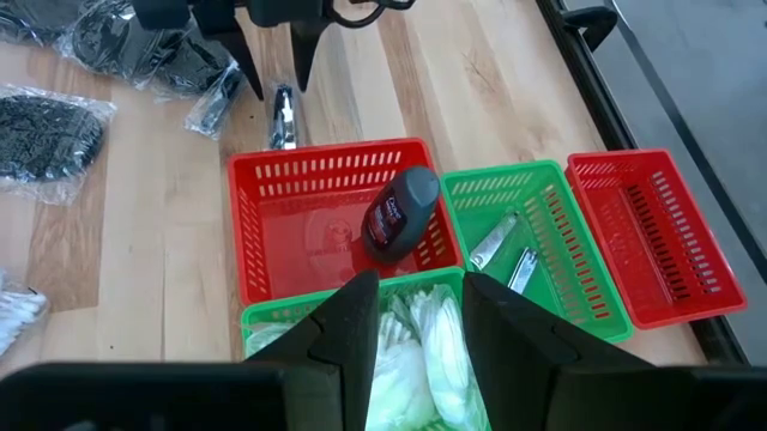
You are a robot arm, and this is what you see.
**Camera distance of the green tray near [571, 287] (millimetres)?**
It's roughly 330 millimetres from the lens.

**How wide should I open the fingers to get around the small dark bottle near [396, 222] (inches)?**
Looks like 1.6 inches.

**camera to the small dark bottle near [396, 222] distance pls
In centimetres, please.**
About 25.4 centimetres.

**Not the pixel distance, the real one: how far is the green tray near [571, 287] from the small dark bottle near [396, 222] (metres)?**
Roughly 0.179 metres.

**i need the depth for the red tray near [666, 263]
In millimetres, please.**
It's about 365 millimetres away.

